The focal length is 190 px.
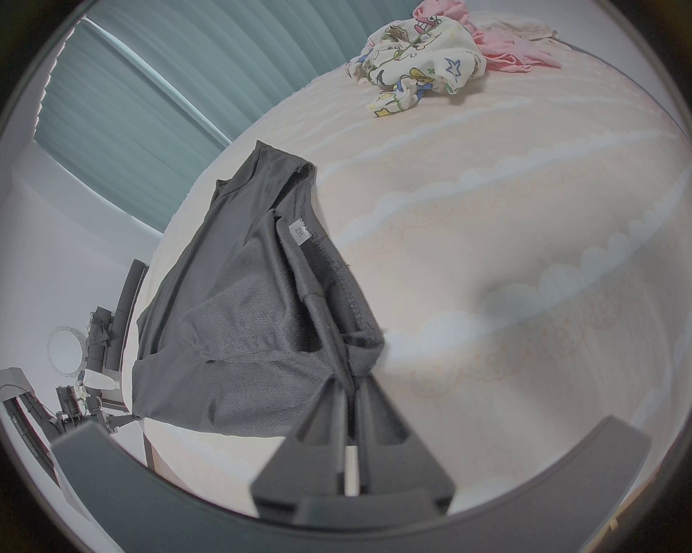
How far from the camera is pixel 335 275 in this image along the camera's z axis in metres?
0.11

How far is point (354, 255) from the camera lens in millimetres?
109

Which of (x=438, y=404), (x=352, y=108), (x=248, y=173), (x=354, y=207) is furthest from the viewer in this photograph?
(x=248, y=173)

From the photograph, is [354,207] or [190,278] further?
[190,278]

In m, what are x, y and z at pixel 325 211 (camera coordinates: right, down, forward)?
(-0.016, -0.050, 0.138)

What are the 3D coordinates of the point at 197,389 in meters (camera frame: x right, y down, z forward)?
(-0.139, 0.105, 0.130)

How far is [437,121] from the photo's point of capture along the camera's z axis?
12.6 cm

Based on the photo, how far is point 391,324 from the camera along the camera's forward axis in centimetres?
8.5

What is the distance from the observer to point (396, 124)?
0.487 ft

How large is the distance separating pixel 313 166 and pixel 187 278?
246 millimetres

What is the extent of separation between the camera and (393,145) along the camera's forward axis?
0.14 m

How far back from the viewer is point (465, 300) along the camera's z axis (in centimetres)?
7.3

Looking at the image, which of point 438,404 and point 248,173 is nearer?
point 438,404

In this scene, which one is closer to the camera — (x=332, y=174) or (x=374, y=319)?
(x=374, y=319)

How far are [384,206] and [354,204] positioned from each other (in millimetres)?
23

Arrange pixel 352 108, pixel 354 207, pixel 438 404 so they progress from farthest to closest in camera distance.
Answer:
pixel 352 108 > pixel 354 207 > pixel 438 404

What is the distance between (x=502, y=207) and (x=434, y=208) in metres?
0.04

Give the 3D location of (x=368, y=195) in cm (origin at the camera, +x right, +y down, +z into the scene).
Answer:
(1.6, -5.7, 12.4)

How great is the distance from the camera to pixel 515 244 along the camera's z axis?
0.226 ft

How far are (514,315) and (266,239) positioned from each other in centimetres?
13.9

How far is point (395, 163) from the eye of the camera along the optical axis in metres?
0.13

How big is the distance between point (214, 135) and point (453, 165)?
179.8cm

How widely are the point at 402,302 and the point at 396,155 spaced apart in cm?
11.7
